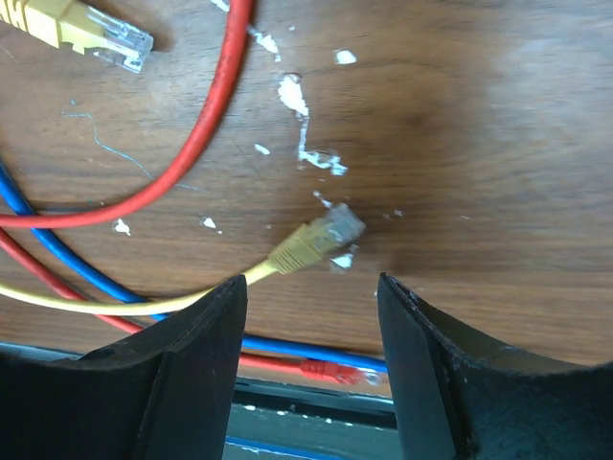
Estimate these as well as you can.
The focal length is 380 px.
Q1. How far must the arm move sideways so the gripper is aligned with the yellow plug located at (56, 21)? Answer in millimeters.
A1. left 68 mm

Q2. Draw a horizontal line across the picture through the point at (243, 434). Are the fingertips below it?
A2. no

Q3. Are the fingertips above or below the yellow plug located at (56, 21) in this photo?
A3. below

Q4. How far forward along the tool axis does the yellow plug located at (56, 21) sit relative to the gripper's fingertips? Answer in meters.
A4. 0.026 m

